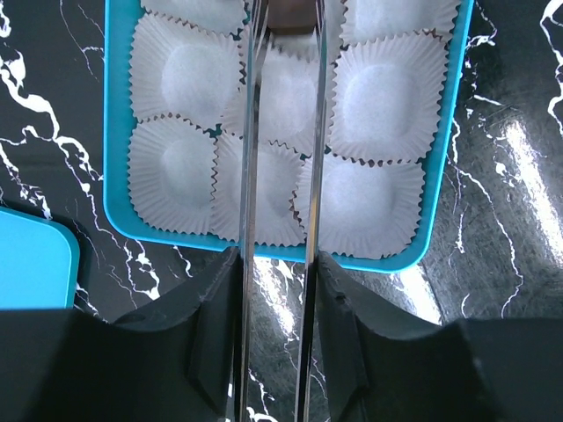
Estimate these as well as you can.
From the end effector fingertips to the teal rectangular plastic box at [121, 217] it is 11.3 centimetres.
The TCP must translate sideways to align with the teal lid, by 18.9 centimetres to the left.
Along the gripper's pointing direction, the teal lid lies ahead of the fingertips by 6.7 centimetres.
